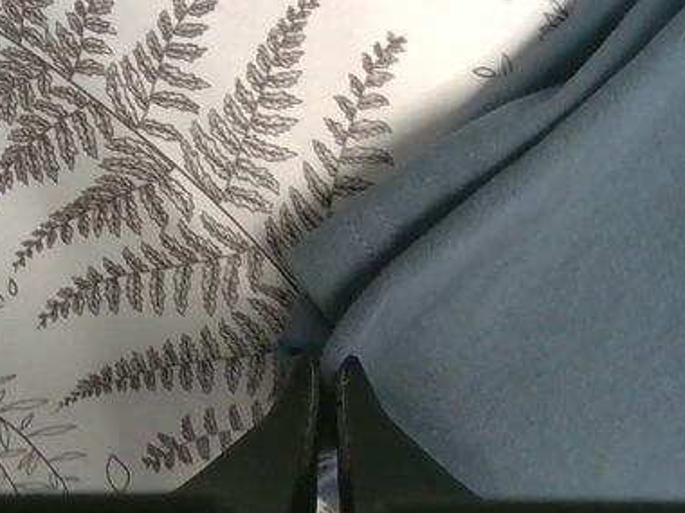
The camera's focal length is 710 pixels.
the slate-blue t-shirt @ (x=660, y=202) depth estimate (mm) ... 152
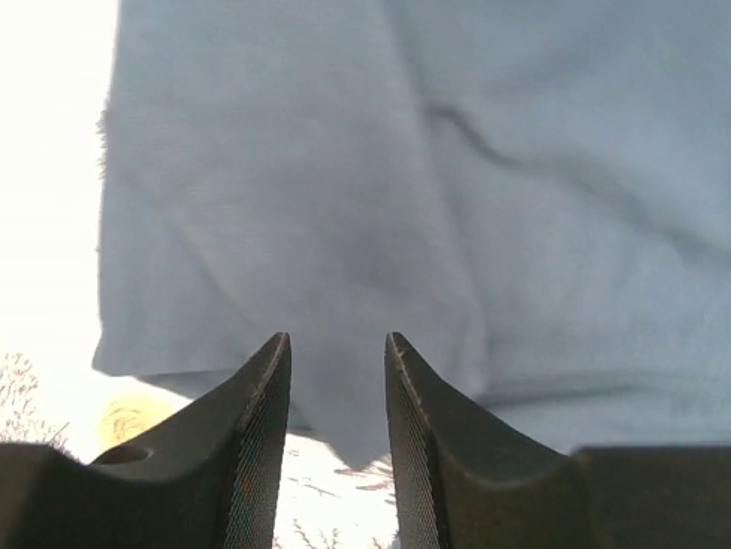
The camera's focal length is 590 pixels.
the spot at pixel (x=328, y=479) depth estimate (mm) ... 227
